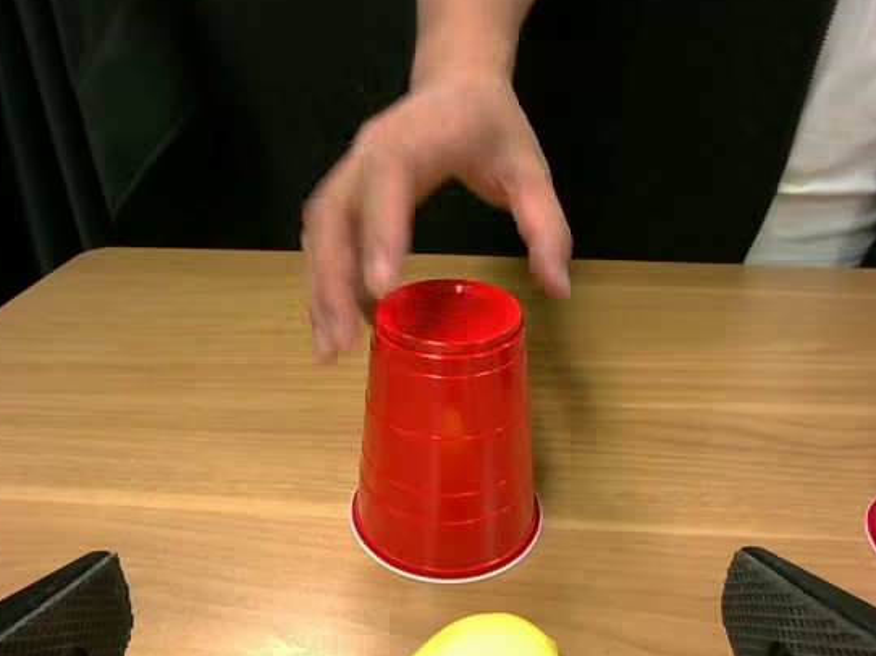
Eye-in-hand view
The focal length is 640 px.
What's the overall length of the red plastic cup at column 445, row 509?
Answer: 13 centimetres
What gripper opening do I need for the red plastic cup at column 445, row 509?
Answer: 7 centimetres
